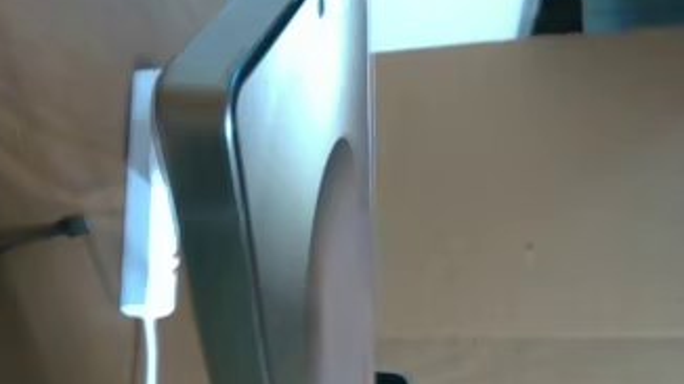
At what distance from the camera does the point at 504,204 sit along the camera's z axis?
0.912 meters

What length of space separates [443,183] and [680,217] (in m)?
0.291

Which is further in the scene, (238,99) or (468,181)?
(468,181)

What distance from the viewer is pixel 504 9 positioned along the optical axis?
2.998 ft

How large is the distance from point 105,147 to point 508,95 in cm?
59.1

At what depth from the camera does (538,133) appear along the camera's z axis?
3.034 ft

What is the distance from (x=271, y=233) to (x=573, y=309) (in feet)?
2.793

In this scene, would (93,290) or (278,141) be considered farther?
(93,290)

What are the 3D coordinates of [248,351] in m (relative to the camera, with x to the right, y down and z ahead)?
(-0.012, 0.020, 0.084)

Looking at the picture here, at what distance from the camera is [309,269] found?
0.104 metres

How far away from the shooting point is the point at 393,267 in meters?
0.921

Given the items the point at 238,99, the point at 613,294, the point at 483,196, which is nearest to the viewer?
the point at 238,99

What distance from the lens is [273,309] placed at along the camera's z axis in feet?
0.286

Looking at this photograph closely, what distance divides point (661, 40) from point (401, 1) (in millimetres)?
340

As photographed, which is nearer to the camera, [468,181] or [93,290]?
[93,290]

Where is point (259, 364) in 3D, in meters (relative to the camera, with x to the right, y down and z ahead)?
(-0.011, 0.022, 0.085)

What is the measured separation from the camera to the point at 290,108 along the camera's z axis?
0.282 ft

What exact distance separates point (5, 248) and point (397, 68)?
2.268 ft

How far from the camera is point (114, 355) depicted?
51.3 centimetres

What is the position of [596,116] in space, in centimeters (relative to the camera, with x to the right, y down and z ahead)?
(32.5, -9.4, 91.5)

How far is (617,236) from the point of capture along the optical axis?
2.881ft

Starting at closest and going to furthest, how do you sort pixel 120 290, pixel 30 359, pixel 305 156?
1. pixel 305 156
2. pixel 30 359
3. pixel 120 290

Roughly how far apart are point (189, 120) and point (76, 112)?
446 millimetres
